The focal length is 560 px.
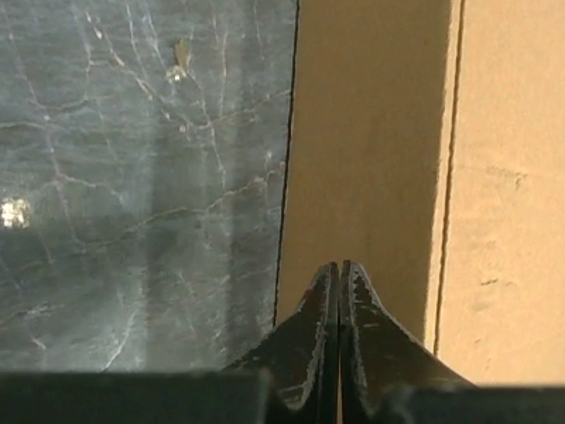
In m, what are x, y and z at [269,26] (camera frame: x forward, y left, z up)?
(0.178, 0.004, 0.059)

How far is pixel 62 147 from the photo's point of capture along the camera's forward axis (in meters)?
0.139

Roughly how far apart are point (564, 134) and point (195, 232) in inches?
5.52

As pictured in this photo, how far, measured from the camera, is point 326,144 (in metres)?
0.172

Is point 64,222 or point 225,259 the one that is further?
point 225,259

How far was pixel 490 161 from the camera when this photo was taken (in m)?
0.159

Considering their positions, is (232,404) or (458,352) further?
(458,352)

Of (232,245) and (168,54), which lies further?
(232,245)

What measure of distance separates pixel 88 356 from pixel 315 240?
71 mm

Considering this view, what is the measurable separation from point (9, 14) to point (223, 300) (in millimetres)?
95

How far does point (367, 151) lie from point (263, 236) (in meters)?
0.047

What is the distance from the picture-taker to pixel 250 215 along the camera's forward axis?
18.0 centimetres

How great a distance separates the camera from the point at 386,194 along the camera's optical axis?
153 mm

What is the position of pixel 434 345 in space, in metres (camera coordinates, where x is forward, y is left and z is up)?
(0.146, -0.041, -0.036)

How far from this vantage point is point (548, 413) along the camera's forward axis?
3.2cm

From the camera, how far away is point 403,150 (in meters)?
0.149

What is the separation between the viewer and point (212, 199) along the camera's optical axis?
0.556 ft

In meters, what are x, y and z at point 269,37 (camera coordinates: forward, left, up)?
(0.178, 0.004, 0.056)

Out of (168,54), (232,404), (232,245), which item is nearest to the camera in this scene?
(232,404)

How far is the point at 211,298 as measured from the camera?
17.2cm

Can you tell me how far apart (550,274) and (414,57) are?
0.352 ft

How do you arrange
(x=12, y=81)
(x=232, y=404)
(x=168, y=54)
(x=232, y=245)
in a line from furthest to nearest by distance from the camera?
(x=232, y=245) > (x=168, y=54) > (x=12, y=81) > (x=232, y=404)

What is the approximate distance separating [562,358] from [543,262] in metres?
0.053
